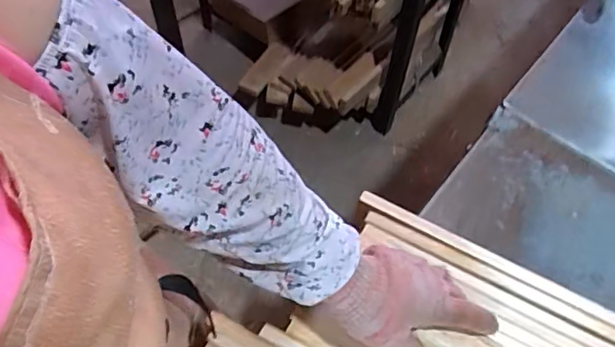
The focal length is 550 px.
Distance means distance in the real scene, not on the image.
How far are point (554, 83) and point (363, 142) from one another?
0.793 m

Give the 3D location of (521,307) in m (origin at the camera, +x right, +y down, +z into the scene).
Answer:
(0.220, 0.138, 0.562)

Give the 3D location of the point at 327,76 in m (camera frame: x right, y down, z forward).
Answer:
(0.051, -0.243, 1.387)

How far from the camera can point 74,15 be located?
10.46 inches

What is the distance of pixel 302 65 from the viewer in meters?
1.420

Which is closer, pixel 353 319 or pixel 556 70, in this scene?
pixel 353 319

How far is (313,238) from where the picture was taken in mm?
442

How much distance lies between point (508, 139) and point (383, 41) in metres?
0.739

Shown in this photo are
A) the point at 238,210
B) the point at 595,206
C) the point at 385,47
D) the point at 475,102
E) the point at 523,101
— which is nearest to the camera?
the point at 238,210

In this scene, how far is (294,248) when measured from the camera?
0.437 m

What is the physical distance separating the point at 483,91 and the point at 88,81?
4.790 feet

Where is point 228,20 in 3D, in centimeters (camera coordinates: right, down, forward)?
(-21.9, -42.4, 154.2)

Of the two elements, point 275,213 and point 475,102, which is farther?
point 475,102

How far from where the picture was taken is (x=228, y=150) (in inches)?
15.20

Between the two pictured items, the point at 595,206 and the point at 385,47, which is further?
the point at 385,47

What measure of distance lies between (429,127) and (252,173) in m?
1.203

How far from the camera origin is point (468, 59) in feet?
5.536

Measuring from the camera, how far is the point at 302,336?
21.36 inches

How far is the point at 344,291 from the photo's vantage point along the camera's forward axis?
458 millimetres

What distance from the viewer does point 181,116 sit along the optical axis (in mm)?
357

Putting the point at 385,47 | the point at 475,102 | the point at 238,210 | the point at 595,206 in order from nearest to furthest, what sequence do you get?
the point at 238,210 → the point at 595,206 → the point at 385,47 → the point at 475,102

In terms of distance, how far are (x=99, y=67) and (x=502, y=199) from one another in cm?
52.0

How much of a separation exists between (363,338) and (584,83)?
1.799ft
